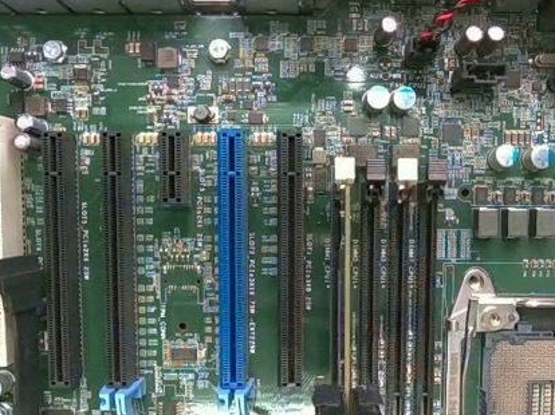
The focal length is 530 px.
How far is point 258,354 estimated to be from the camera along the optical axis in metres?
0.193

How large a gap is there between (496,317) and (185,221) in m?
0.118

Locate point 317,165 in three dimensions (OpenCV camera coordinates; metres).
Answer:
(0.014, -0.015, 0.191)

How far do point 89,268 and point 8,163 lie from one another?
4.5 cm

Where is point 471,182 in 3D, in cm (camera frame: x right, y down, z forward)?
(7.0, -0.9, 18.8)

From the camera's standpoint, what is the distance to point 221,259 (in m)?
0.185

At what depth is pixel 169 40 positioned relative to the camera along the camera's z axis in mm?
195

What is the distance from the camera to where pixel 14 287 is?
0.575ft

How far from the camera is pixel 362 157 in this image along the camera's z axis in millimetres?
185

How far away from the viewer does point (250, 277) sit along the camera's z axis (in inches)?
7.60

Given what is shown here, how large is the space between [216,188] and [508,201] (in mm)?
106

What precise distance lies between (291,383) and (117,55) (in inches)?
5.24

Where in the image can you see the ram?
(347, 300)

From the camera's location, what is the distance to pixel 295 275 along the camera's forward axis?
0.615ft

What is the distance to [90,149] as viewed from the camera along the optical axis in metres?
0.196

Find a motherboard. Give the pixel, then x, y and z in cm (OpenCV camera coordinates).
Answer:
(193, 246), at (-3.0, 1.5, 19.4)

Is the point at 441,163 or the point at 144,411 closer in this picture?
the point at 441,163
